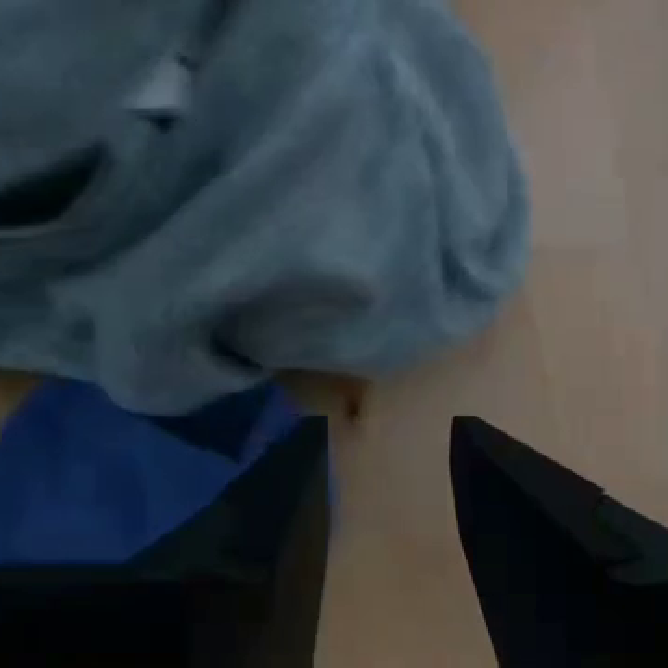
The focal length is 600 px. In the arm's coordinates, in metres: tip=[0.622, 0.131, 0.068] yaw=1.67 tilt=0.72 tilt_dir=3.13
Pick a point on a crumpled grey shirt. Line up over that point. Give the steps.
Crumpled grey shirt: at (199, 221)
Where the gripper would land: (349, 479)
Gap right in the image: about -0.036 m
Gap up in the image: about 0.041 m
Image right, in the arm's axes = (cos(yaw), sin(yaw)) = (cos(1.67), sin(1.67)) = (-0.099, 0.995)
Image up, in the arm's axes = (-sin(yaw), cos(yaw)) = (-0.995, -0.099)
Move = gap right * image right + gap up * image up = -0.036 * (-0.099, 0.995) + 0.041 * (-0.995, -0.099) = (-0.037, -0.040) m
Goal = tip + move = (0.622, 0.131) + (-0.037, -0.040) = (0.585, 0.091) m
Distance to move = sqrt((-0.037)^2 + (-0.040)^2) = 0.054 m
Lined up before the move (within 0.02 m)? 0.054 >= 0.02, so no
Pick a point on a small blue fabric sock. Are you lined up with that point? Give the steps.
Small blue fabric sock: at (39, 492)
Where the gripper would land: (349, 479)
Gap right in the image: about -0.079 m
Gap up in the image: about -0.004 m
Image right, in the arm's axes = (cos(yaw), sin(yaw)) = (cos(1.67), sin(1.67)) = (-0.099, 0.995)
Image up, in the arm's axes = (-sin(yaw), cos(yaw)) = (-0.995, -0.099)
Move = gap right * image right + gap up * image up = -0.079 * (-0.099, 0.995) + (-0.004) * (-0.995, -0.099) = (0.012, -0.078) m
Goal = tip + move = (0.622, 0.131) + (0.012, -0.078) = (0.634, 0.053) m
Distance to move = sqrt(0.012^2 + (-0.078)^2) = 0.079 m
Lined up (within 0.02 m)? 0.079 >= 0.02, so no
